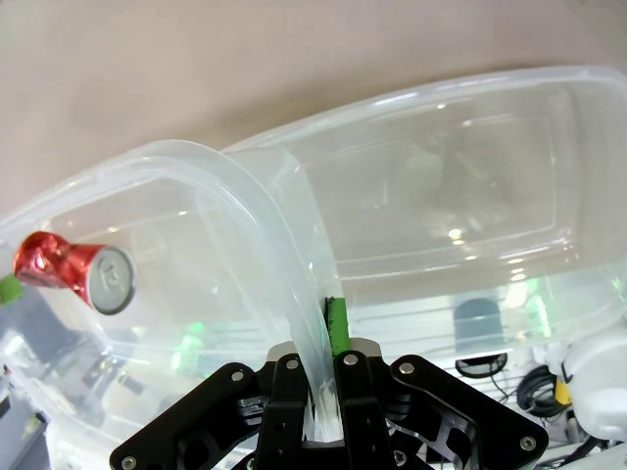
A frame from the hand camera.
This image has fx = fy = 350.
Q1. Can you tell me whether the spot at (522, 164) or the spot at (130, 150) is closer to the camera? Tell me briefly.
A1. That would be the spot at (522, 164).

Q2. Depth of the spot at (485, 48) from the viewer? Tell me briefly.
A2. That's 229 mm.

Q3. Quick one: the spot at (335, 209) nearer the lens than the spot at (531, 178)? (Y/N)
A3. N

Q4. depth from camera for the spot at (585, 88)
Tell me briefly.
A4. 216 mm, roughly.

